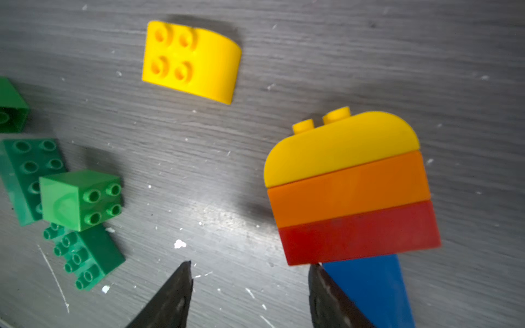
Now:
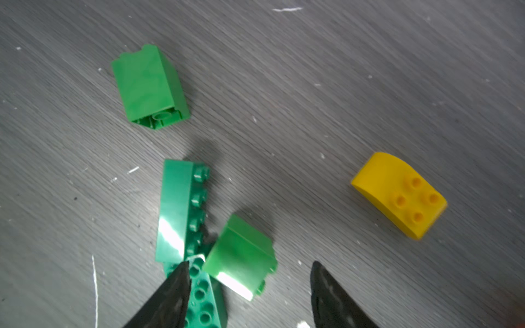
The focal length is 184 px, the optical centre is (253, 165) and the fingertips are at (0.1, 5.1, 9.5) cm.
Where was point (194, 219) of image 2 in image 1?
[31, 184]
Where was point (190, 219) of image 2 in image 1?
[26, 185]
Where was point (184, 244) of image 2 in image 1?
[29, 206]
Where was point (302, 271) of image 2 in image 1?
[155, 193]
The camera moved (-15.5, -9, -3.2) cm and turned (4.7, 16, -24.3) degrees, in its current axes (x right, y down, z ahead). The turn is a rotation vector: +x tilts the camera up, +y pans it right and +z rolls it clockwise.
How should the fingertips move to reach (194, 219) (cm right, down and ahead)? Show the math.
Same point in image 1: (31, 184)
Lens distortion: small
With the camera's turn undone = (31, 184) rotated by (-4.7, -16, 24.3) degrees = (-142, 54)
Disparity in x = -142 - 194 = -336 px
Pixels from centre = -142 - 253 = -395 px
Depth = (focal length * move right - pixels from centre * move ahead) / disparity = (184 * (-15.5) - (-395) * (-3.2)) / (-336) = (-2852 - 1264) / (-336) = -4116 / (-336) = 12.2 cm
Right of the camera: about -3.9 cm
Down from the camera: about 3.4 cm
From the fingertips = (right, down, depth) - fingertips = (-3.9, 3.4, 12.2) - (0.1, 5.1, 9.5) = (-4.0, -1.7, 2.7) cm
Would closing now pinch that exact spot? no
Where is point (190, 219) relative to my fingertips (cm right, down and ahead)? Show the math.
Same point in image 1: (26, 185)
Lens distortion: small
With the camera's turn undone = (26, 185) rotated by (-4.7, -16, 24.3) degrees = (-154, 51)
Disparity in x = -154 - 190 = -344 px
Pixels from centre = -154 - 253 = -407 px
Depth = (focal length * move right - pixels from centre * move ahead) / disparity = (184 * (-15.5) - (-407) * (-3.2)) / (-344) = (-2852 - 1302.4) / (-344) = -4154.4 / (-344) = 12.1 cm
Right of the camera: about -4.1 cm
Down from the camera: about 3.3 cm
From the fingertips = (right, down, depth) - fingertips = (-4.1, 3.3, 12.1) - (0.1, 5.1, 9.5) = (-4.2, -1.8, 2.6) cm
Would closing now pinch that exact spot? no
